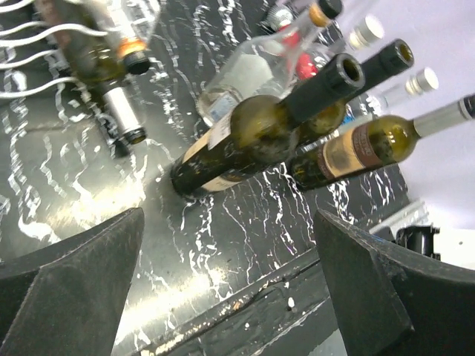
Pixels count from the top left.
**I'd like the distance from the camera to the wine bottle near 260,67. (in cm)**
36.9 cm

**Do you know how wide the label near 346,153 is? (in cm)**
5.9 cm

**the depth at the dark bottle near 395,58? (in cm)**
25.6 cm

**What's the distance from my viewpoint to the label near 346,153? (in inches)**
17.4 in

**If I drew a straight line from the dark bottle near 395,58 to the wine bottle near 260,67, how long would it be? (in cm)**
16.2 cm

